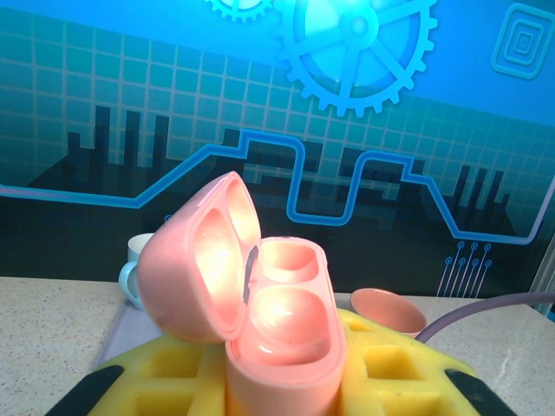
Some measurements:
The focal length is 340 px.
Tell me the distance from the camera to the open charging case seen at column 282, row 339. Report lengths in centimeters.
6.5 centimetres

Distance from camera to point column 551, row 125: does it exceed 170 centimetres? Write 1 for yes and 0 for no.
0

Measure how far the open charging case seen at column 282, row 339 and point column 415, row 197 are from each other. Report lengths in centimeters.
67.1 centimetres

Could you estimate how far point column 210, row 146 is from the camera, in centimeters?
56.0 centimetres

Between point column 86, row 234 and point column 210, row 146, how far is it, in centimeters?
25.3 centimetres

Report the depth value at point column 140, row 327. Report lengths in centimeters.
47.9 centimetres

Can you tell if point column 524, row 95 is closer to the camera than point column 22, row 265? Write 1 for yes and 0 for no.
0

